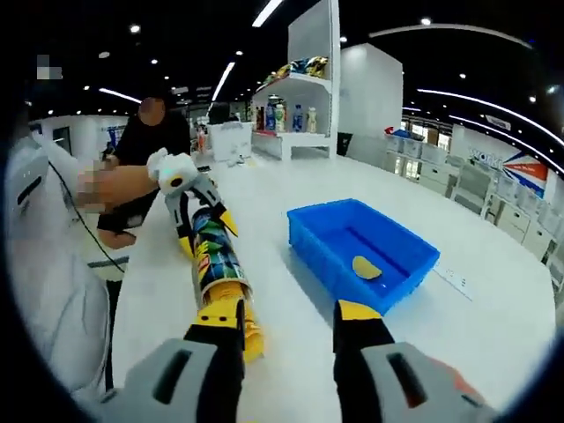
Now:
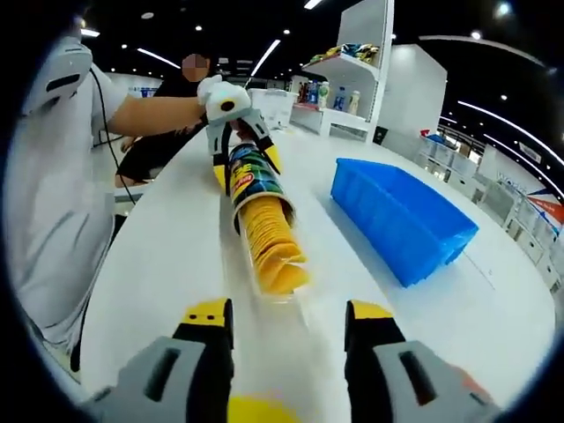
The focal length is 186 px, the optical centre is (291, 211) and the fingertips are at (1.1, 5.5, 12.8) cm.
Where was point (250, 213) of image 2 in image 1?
[213, 297]
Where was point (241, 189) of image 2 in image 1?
[202, 274]
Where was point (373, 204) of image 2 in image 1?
[323, 259]
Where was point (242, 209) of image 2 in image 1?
[206, 295]
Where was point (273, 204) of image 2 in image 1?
[231, 287]
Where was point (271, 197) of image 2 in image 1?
[228, 282]
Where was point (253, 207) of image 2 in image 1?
[214, 292]
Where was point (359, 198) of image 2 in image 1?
[313, 251]
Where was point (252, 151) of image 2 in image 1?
[209, 220]
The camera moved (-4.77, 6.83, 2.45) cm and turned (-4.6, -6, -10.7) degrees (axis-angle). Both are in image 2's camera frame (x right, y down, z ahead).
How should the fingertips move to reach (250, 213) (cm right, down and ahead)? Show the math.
Same point in image 1: (213, 297)
Lens distortion: too large to triangulate
Estimated depth ≈ 16.7 cm
Right of the camera = (x - centre x) * depth / focal length = (250 - 291) * 16.7 / 186 = -3.7 cm
Down from the camera = (y - centre y) * depth / focal length = (213 - 211) * 16.7 / 186 = 0.2 cm
Offset = (right, down, depth) - fingertips = (-3.7, 0.2, 16.7) - (1.1, 5.5, 12.8) = (-4.8, -5.3, 3.9) cm
Between the fingers? no
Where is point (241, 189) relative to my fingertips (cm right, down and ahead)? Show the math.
Same point in image 1: (202, 274)
Lens distortion: too large to triangulate
Estimated depth ≈ 19.2 cm
Right of the camera = (x - centre x) * depth / focal length = (241 - 291) * 19.2 / 186 = -5.2 cm
Down from the camera = (y - centre y) * depth / focal length = (189 - 211) * 19.2 / 186 = -2.3 cm
Offset = (right, down, depth) - fingertips = (-5.2, -2.3, 19.2) - (1.1, 5.5, 12.8) = (-6.3, -7.8, 6.4) cm
Between the fingers? no
